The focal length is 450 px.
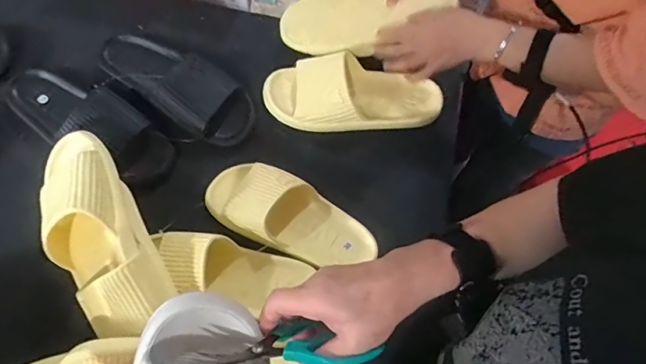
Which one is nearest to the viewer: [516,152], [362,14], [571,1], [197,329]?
[197,329]

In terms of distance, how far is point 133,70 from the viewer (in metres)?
0.698

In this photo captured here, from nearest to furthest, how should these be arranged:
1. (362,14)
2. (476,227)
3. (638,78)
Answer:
(476,227)
(638,78)
(362,14)

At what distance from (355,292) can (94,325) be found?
341mm

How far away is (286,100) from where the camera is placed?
2.252 feet

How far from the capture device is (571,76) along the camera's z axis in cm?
55.1

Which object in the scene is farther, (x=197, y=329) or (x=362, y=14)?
(x=362, y=14)

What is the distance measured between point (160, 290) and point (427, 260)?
0.317 metres

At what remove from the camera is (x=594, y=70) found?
535 mm

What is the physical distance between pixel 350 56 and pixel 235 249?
331 mm

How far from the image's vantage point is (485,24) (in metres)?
0.596

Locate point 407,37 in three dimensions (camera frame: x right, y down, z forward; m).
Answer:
(0.118, -0.202, 0.631)

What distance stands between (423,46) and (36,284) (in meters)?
0.615

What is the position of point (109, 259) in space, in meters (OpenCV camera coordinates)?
(-0.256, 0.092, 0.541)

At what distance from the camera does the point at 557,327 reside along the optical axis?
0.269 meters

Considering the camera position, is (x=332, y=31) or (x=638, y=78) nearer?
(x=638, y=78)

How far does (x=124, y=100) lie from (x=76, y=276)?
0.252m

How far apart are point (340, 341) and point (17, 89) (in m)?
0.626

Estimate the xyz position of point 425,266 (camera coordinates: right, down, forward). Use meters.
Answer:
(0.087, 0.072, 0.383)

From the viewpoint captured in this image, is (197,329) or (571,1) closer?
(197,329)

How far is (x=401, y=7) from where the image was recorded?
0.688 metres

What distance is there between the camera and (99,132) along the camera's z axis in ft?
2.051

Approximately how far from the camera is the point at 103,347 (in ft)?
1.534
